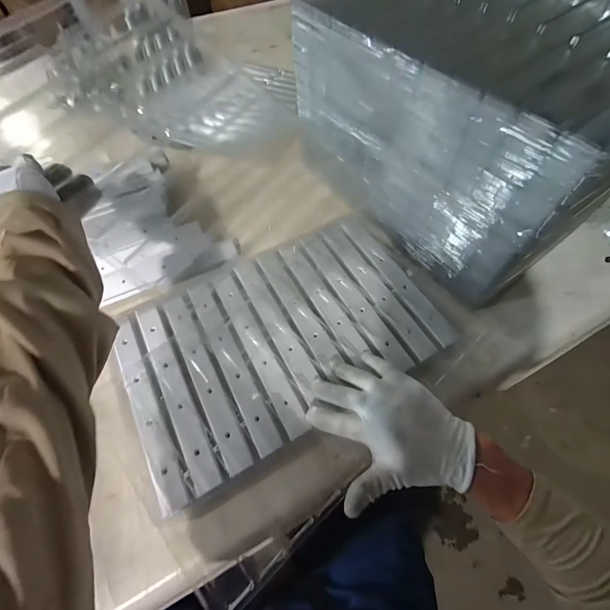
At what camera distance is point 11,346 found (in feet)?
0.67

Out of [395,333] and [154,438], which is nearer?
[154,438]

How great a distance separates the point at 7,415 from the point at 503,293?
0.57 metres

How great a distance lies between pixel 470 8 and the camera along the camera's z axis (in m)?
0.37

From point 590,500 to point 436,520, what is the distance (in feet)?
1.80

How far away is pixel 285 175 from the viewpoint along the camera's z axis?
0.61 metres

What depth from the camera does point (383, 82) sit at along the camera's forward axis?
37.0 centimetres

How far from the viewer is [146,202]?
18.75 inches

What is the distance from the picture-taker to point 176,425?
37.4cm

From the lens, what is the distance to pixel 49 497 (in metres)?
0.18

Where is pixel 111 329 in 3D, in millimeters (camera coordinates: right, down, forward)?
(-182, 23, 292)

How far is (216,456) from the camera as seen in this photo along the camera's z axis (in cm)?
35.5

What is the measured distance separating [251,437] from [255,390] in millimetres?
55

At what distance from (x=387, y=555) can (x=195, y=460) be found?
32.2 cm

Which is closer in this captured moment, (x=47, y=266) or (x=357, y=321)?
(x=47, y=266)

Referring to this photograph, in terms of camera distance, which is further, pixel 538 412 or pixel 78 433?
pixel 538 412

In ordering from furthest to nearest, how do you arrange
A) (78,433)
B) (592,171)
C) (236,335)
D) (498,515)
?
(236,335)
(498,515)
(592,171)
(78,433)

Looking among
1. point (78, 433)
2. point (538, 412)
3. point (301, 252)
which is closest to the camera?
point (78, 433)

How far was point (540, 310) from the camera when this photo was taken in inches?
17.75

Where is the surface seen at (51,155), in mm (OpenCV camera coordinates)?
(-305, -180, 374)

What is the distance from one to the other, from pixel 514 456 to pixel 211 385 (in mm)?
1100

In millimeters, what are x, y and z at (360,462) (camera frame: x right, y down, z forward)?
(63, 179, 352)

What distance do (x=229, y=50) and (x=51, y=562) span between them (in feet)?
3.19
